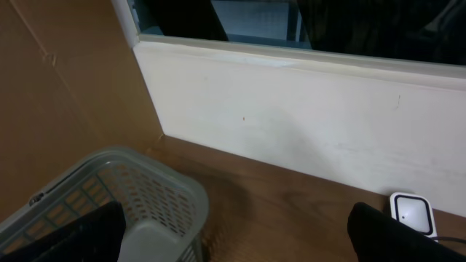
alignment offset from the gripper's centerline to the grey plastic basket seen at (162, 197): 0.154 meters left, 0.276 meters down
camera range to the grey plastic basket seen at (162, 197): 0.504 meters
